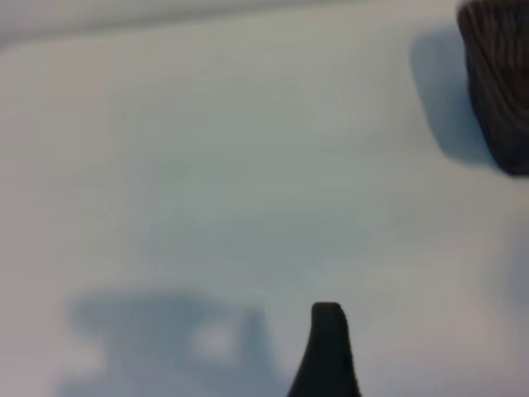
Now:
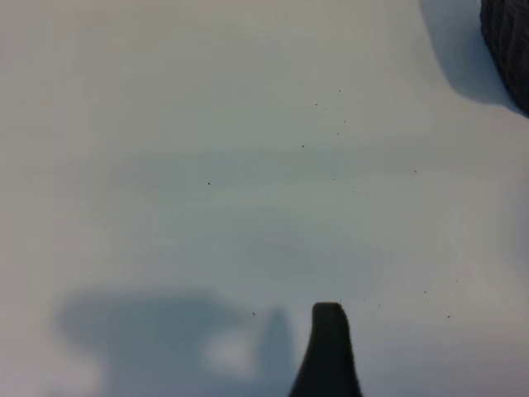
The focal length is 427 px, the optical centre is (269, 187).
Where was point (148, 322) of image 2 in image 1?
[198, 379]
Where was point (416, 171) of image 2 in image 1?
[414, 242]
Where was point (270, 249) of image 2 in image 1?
[294, 314]
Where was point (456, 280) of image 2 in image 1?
[449, 339]
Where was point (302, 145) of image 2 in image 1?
[317, 221]
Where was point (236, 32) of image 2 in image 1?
[259, 119]
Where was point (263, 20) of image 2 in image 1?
[280, 106]
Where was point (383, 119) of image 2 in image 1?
[385, 195]
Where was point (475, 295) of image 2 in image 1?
[465, 352]
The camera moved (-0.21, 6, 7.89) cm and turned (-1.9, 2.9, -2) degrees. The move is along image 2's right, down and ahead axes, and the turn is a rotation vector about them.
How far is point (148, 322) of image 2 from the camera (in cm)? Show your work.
Same point in image 1: (198, 379)
Lens distortion: small
Corrected for the turn = (198, 379) rotated by (1.9, -2.9, 2) degrees = (170, 361)
Disparity in y = 361 - 322 = 39 px
Pixels from centre = 361 - 187 = 174 px
Depth = (focal length * move down - pixels from centre * move ahead) / disparity = (427 * 6 - 174 * 7.89) / 39 = (2562 - 1372.86) / 39 = 1189.14 / 39 = 30.5 cm
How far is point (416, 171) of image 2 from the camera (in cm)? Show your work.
Same point in image 1: (414, 242)
Lens distortion: small
Corrected for the turn = (414, 242) rotated by (1.9, -2.9, 2) degrees = (388, 231)
Disparity in y = 231 - 171 = 60 px
Pixels from centre = 231 - 187 = 44 px
Depth = (focal length * move down - pixels from centre * move ahead) / disparity = (427 * 6 - 44 * 7.89) / 60 = (2562 - 347.16) / 60 = 2214.84 / 60 = 36.9 cm
